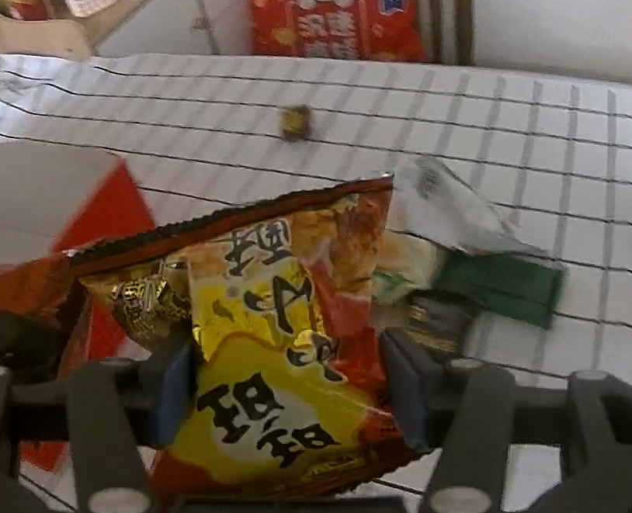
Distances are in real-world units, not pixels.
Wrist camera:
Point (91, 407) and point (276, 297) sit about 51mm from each other.
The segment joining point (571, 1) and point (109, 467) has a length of 1241mm.
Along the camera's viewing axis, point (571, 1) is 1031mm out.
